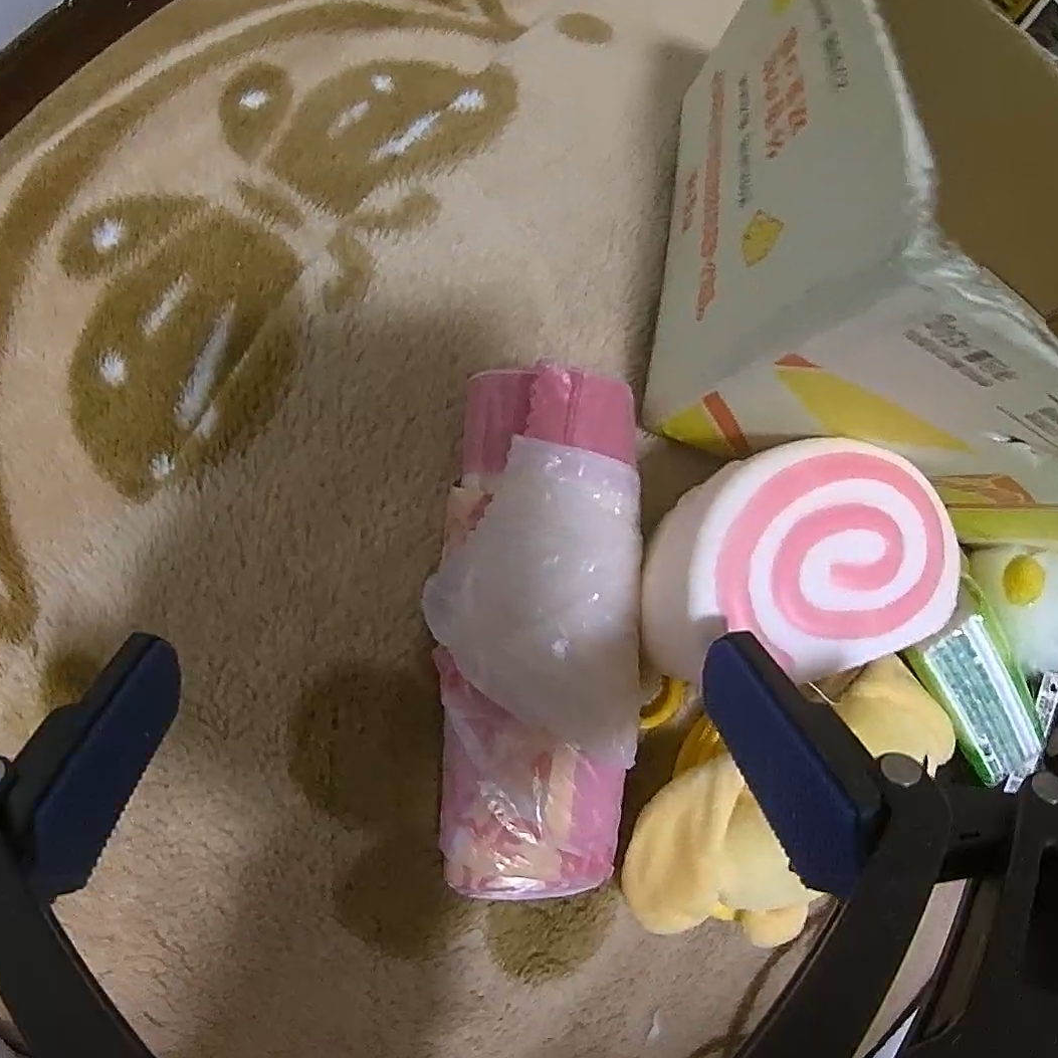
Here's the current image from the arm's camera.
Measured point to point, the rug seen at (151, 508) and the pink roll seen at (538, 659) are 10.9 centimeters apart.
The pink roll has a width of 4.7 centimeters.
